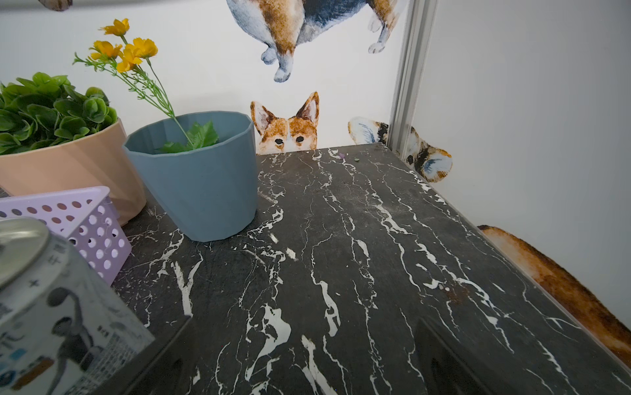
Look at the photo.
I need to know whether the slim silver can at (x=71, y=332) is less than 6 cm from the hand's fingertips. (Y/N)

N

